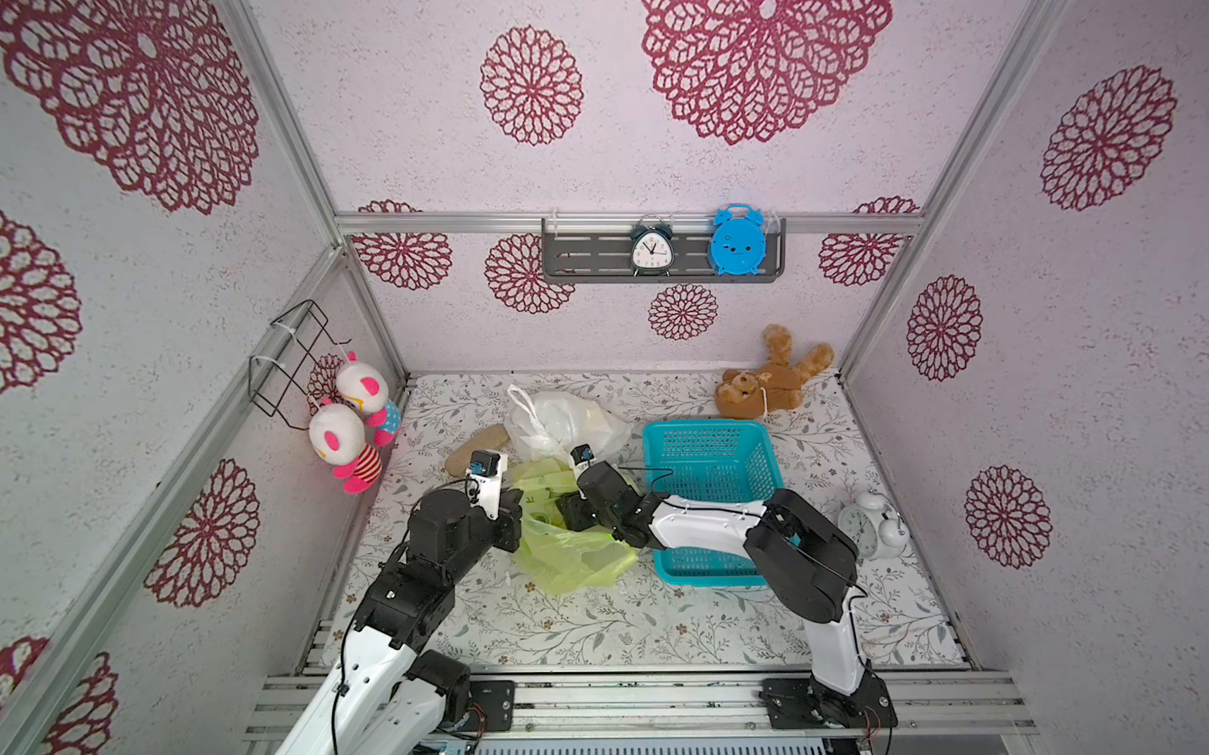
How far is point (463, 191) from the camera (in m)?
0.916
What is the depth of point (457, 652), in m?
0.811
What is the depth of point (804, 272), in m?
1.069
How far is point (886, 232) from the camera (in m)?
0.988
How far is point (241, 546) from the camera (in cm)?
73.3
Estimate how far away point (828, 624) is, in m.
0.542
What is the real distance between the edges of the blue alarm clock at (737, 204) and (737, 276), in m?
0.150
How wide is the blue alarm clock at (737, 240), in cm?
11.3
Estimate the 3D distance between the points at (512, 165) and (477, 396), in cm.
54.4
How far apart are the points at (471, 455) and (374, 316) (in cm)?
67.0
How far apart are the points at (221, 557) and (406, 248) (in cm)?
66.4
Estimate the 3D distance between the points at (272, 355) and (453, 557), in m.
0.484
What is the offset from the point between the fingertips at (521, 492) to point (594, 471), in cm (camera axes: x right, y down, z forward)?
11.6, -3.3, 0.0
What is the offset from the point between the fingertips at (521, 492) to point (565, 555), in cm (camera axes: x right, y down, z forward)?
7.4, 9.1, -3.6
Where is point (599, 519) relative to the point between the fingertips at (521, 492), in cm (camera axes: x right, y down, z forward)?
12.4, 5.3, 4.7
